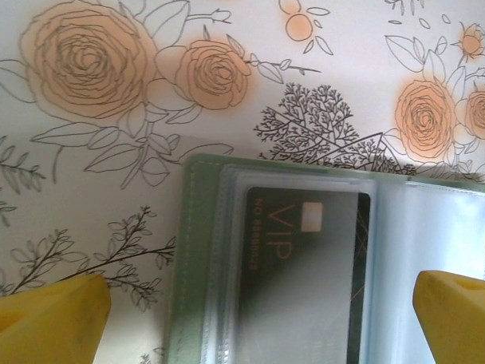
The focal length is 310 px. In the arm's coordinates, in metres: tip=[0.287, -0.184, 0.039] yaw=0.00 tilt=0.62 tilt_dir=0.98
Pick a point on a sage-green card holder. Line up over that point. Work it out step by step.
Sage-green card holder: pixel (300, 259)
Where the gripper would land: (240, 270)
Gap right in the picture ≈ 0.022 m
Gap up in the picture ≈ 0.003 m
Picture right, in the arm's axes = (cos(yaw), sin(yaw)) = (cos(0.00), sin(0.00)) = (1.000, 0.000)
Picture up, in the arm's axes = (-sin(yaw), cos(yaw)) = (0.000, 1.000)
Move = gap right × picture right + gap up × picture up = 0.022 × (1.000, 0.000) + 0.003 × (0.000, 1.000) = (0.022, 0.003) m
Target = tip + move = (0.287, -0.184) + (0.022, 0.003) = (0.309, -0.181) m
Distance to move = √(0.022² + 0.003²) = 0.022 m
Already lined up (within 0.02 m)? 0.022 ≥ 0.02, so no
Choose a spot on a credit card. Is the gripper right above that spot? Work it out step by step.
Credit card: pixel (302, 280)
Where the gripper would land: (240, 270)
Gap right in the picture ≈ 0.023 m
Gap up in the picture ≈ -0.004 m
Picture right, in the arm's axes = (cos(yaw), sin(yaw)) = (cos(0.00), sin(0.00)) = (1.000, 0.000)
Picture up, in the arm's axes = (-sin(yaw), cos(yaw)) = (0.000, 1.000)
Move = gap right × picture right + gap up × picture up = 0.023 × (1.000, 0.000) + (-0.004) × (0.000, 1.000) = (0.023, -0.004) m
Target = tip + move = (0.287, -0.184) + (0.023, -0.004) = (0.310, -0.188) m
Distance to move = √(0.023² + (-0.004)²) = 0.023 m
Lined up (within 0.02 m)? 0.023 ≥ 0.02, so no
